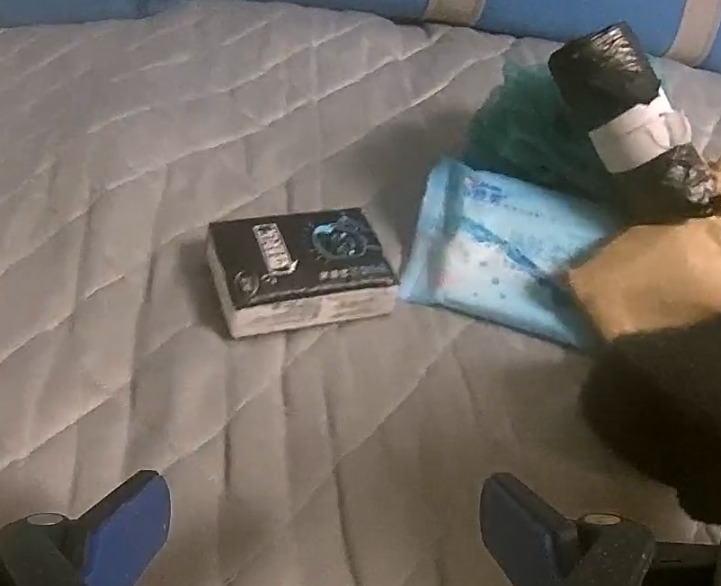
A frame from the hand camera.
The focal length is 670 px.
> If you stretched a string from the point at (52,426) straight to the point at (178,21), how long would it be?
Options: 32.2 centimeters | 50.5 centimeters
32.2 centimeters
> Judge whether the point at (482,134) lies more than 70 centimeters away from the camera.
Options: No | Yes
No
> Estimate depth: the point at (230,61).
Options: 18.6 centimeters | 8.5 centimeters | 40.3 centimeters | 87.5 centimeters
40.3 centimeters
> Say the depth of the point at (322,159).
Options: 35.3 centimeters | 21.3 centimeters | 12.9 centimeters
35.3 centimeters
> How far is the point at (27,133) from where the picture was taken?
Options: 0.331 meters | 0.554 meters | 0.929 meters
0.331 meters
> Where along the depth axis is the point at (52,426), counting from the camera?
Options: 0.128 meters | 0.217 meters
0.217 meters
